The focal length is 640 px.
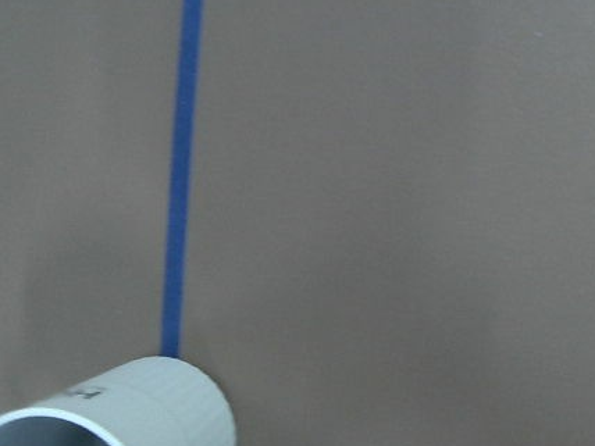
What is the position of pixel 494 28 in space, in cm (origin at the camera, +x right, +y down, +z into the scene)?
(8.5, -8.4, 27.8)

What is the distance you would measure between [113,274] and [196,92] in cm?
9.9

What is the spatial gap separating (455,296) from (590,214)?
0.066m

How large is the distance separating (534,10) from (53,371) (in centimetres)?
28.6

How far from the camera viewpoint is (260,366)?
0.305m

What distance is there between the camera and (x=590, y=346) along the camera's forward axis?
0.894 feet

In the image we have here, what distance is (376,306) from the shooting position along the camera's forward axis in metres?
0.292

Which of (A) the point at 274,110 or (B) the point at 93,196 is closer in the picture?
(A) the point at 274,110

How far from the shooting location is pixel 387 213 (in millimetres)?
290

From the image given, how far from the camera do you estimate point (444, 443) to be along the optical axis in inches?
11.30

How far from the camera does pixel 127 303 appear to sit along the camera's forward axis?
319mm

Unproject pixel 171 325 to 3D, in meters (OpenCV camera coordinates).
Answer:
(-0.061, 0.050, 0.313)

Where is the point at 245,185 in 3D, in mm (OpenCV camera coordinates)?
(-25, -18, 304)

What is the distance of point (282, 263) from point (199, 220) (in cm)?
4.6

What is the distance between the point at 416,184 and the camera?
0.287 m

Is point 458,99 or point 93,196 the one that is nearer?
point 458,99

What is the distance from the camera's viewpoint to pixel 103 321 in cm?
32.2

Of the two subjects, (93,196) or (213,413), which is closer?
(213,413)

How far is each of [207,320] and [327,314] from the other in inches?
2.31

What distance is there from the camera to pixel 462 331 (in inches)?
11.18
